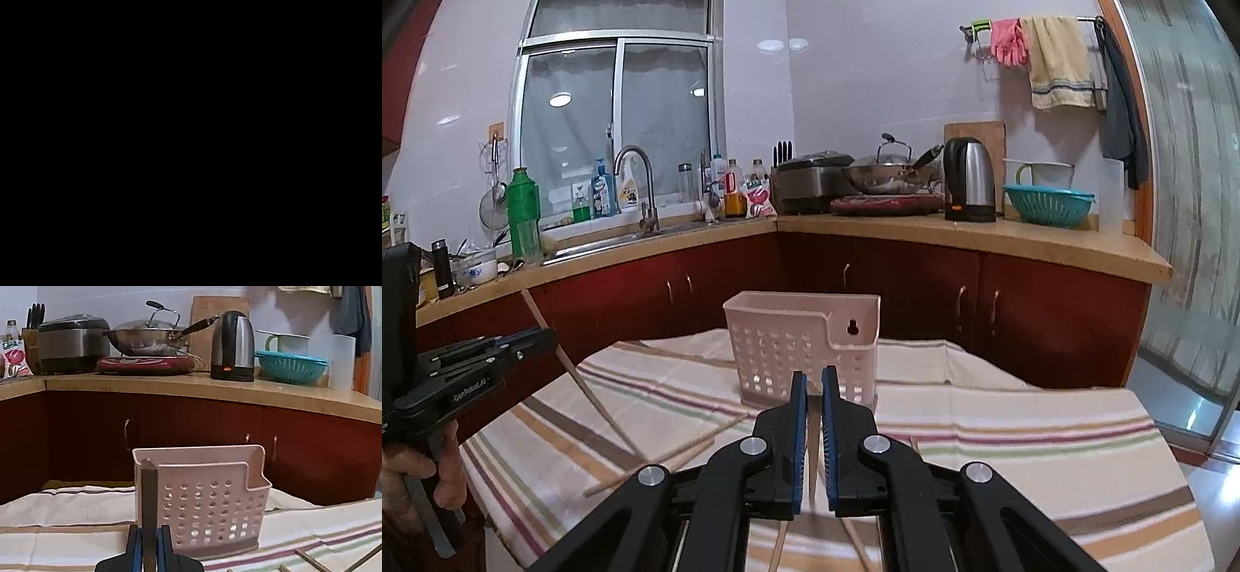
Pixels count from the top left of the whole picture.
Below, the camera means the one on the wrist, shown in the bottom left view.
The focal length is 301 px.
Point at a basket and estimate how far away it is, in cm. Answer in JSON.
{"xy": [201, 502], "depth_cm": 36.8}
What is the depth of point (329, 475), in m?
0.73
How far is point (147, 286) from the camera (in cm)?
128.2
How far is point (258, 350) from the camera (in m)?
1.04
